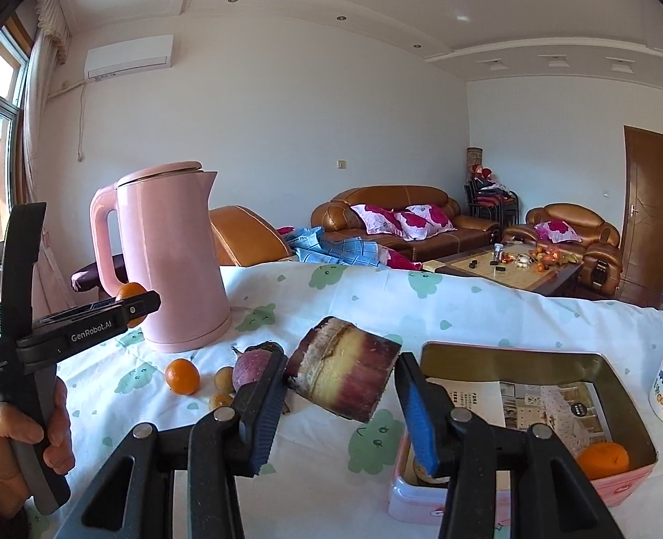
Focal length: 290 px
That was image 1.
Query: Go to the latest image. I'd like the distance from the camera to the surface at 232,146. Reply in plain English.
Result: It's 7.4 feet away.
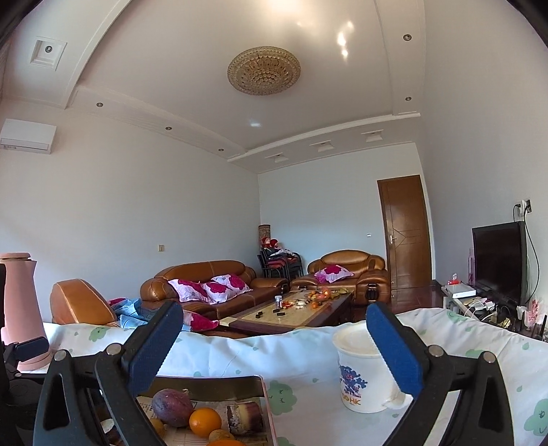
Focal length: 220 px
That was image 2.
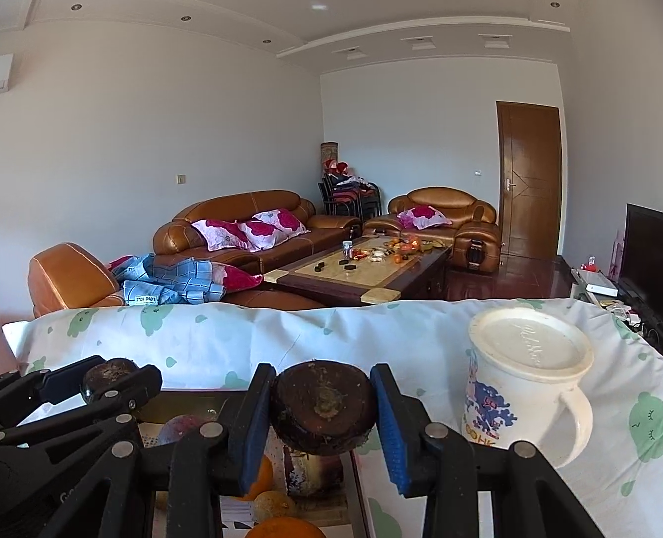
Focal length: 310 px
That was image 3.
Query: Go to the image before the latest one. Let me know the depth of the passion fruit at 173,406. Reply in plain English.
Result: 0.5 feet.
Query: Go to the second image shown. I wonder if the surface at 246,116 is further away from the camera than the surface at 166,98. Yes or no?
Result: yes
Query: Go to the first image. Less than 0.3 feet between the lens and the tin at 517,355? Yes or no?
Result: no
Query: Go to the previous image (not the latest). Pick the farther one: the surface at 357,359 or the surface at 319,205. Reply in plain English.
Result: The surface at 319,205 is farther.
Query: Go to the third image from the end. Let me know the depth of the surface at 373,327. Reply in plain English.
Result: 1.1 feet or so.
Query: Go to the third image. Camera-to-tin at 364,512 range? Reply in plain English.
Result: Its depth is about 0.4 feet.
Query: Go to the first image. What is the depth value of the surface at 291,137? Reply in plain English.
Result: I'd estimate 8.3 feet.
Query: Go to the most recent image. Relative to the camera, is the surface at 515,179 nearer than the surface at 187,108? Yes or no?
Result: no
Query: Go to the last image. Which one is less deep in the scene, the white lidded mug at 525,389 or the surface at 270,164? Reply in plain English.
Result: The white lidded mug at 525,389, it seems.
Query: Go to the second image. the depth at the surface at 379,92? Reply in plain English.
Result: I'd estimate 7.9 feet.
